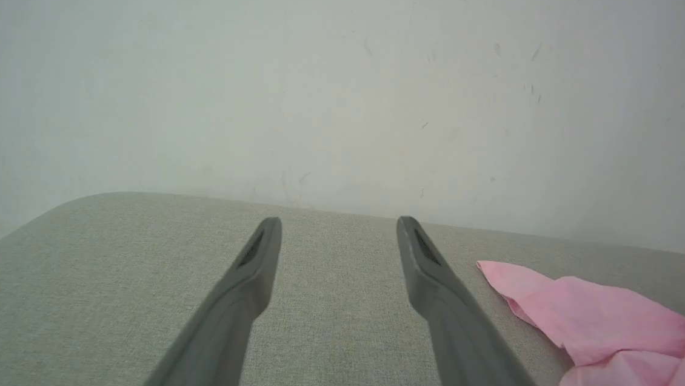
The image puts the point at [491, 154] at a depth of 20.9 in.
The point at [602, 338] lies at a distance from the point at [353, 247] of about 9.3 in.
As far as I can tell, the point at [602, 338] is 8.9 in from the camera.
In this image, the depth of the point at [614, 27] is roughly 16.7 in.
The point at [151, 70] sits 18.9 in from the camera.
